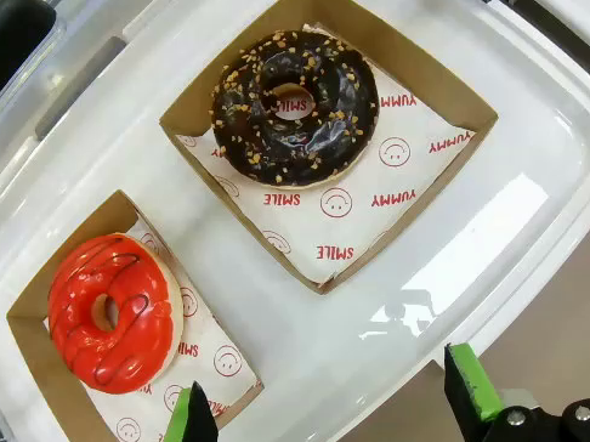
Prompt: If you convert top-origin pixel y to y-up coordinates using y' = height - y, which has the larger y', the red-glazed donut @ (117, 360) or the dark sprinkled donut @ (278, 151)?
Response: the dark sprinkled donut

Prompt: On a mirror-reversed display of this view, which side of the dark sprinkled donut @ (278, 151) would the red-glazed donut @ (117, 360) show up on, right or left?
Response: right

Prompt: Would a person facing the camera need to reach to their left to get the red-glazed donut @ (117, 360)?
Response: no

